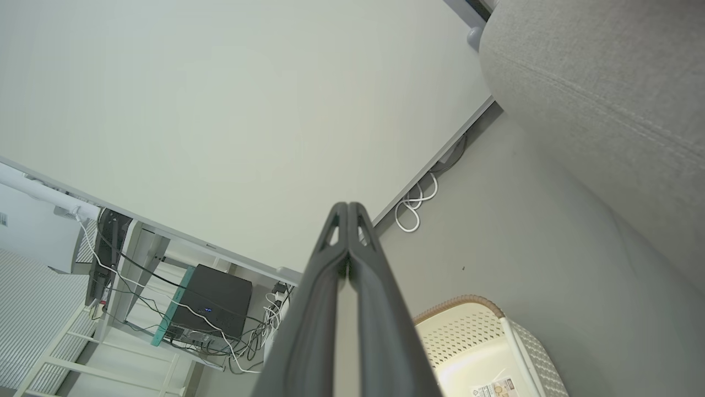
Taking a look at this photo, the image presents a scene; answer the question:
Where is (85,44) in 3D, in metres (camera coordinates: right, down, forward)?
(-0.585, -0.333, 0.558)

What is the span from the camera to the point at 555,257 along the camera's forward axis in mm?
474

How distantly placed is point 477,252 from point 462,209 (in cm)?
13.4

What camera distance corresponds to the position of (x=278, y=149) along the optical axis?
74.0 centimetres

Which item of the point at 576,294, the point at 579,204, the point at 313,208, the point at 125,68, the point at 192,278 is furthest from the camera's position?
the point at 192,278

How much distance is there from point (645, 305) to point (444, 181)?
0.531m

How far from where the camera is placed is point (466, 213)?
0.696 m

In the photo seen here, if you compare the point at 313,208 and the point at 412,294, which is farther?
the point at 313,208

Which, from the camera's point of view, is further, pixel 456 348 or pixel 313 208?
pixel 313 208

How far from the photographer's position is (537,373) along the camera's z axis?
29.7 cm

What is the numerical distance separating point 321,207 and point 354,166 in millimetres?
180

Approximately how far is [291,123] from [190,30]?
28.9 centimetres

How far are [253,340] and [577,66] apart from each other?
1859 millimetres

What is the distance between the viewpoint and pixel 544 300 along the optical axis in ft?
1.500

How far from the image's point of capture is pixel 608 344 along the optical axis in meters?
0.361

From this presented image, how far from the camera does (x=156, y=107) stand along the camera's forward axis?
65.0 centimetres

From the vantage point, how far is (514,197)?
60.1 centimetres

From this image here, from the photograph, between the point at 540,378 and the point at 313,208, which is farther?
the point at 313,208

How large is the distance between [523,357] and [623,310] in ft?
0.642

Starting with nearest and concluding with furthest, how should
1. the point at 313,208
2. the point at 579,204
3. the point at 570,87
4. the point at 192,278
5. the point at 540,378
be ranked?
the point at 570,87 → the point at 540,378 → the point at 579,204 → the point at 313,208 → the point at 192,278

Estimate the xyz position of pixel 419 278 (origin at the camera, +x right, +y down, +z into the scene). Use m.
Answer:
(0.190, 0.226, 0.733)

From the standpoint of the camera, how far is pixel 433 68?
0.649m

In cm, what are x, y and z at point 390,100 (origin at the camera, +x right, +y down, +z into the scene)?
(10.1, -24.3, 68.6)
